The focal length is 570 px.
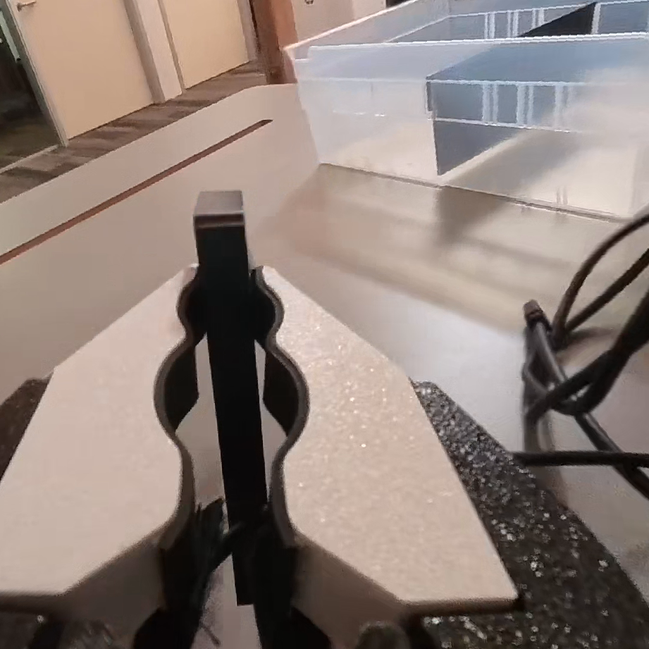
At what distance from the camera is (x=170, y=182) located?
1.839ft

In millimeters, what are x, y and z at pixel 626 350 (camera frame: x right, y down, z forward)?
(85, 8, 183)

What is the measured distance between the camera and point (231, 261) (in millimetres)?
117

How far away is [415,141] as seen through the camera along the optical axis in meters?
0.437

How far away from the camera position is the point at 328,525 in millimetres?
72

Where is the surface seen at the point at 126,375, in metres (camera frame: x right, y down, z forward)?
(-0.034, 0.009, 0.091)

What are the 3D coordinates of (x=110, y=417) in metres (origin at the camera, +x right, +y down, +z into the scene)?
(-0.033, 0.014, 0.083)

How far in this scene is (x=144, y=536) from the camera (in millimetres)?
67

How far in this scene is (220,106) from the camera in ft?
2.631

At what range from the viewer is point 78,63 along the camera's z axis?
389.1 centimetres

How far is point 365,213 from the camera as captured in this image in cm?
42.8

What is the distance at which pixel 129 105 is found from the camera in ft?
14.163
